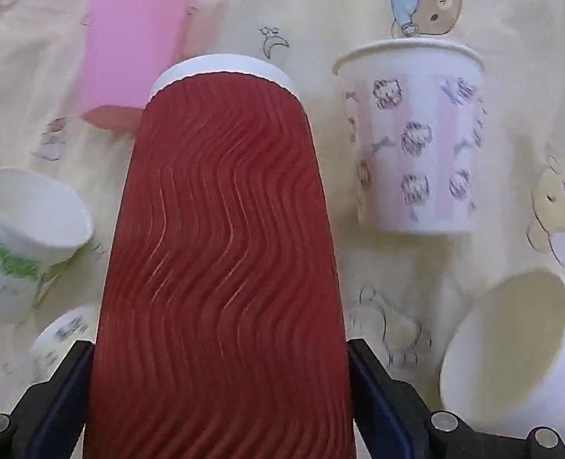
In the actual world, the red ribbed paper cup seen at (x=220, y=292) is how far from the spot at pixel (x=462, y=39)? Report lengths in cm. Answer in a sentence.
The real-world distance between the red ribbed paper cup seen at (x=220, y=292) and the spot at pixel (x=462, y=39) is approximately 18.9 cm.
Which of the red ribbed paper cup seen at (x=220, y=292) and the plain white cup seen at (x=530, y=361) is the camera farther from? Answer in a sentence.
Of the red ribbed paper cup seen at (x=220, y=292) and the plain white cup seen at (x=530, y=361), the more distant from the viewpoint is the plain white cup.
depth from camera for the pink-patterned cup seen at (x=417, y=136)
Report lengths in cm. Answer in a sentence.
Seen from the camera, the pink-patterned cup seen at (x=417, y=136) lies at a depth of 13.5 cm.
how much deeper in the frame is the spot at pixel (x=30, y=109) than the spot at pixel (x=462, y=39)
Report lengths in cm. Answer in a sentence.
The camera's distance to the spot at pixel (x=30, y=109) is greater than its distance to the spot at pixel (x=462, y=39) by 6.0 cm.
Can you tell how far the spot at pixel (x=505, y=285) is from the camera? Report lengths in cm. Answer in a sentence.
The range from the camera to the spot at pixel (x=505, y=285) is 14.5 cm.
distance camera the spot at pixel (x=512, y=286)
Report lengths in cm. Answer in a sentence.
The camera is separated from the spot at pixel (x=512, y=286) by 14.0 cm.
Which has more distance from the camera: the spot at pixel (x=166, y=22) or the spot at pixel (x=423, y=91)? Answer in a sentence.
Comparing the spot at pixel (x=423, y=91) with the spot at pixel (x=166, y=22), the object at greater depth is the spot at pixel (x=166, y=22).
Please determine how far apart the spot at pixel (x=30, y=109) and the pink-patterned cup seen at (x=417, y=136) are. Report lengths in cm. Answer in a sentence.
From the spot at pixel (x=30, y=109) to the pink-patterned cup seen at (x=417, y=136) it is 26.5 cm.
